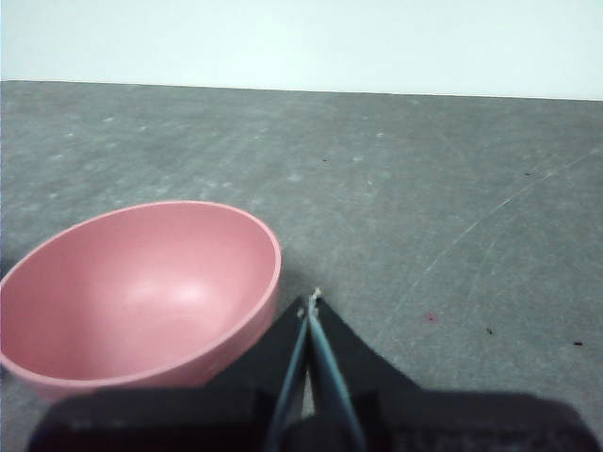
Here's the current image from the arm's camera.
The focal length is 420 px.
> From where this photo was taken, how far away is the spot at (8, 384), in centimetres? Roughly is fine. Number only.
26
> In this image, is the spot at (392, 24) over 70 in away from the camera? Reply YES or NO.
NO
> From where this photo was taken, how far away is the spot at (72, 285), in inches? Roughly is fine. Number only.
10
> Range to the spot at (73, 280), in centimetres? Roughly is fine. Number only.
26
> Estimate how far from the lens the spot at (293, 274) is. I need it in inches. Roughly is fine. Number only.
13
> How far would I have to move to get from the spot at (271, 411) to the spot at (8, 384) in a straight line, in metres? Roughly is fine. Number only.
0.27
